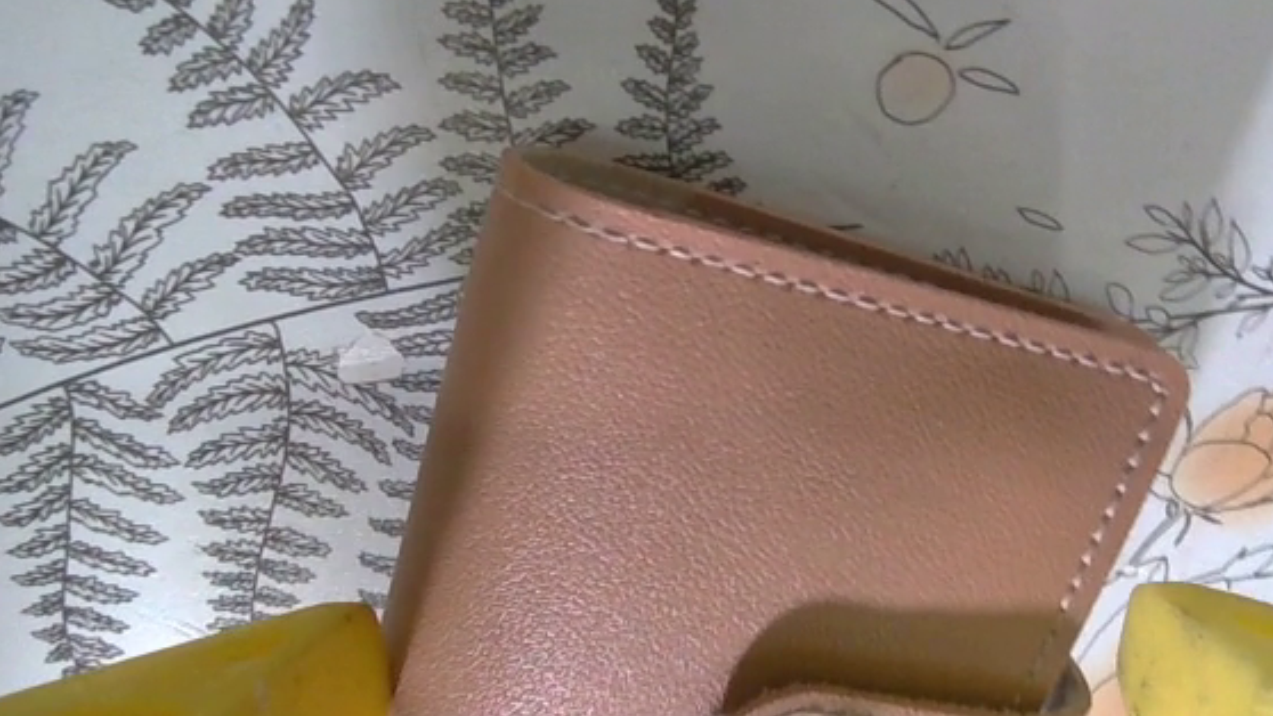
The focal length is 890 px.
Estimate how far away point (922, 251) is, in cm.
10.3
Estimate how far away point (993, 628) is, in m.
0.09
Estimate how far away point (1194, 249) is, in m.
0.11
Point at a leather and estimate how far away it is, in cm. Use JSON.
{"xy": [765, 468], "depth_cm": 8.3}
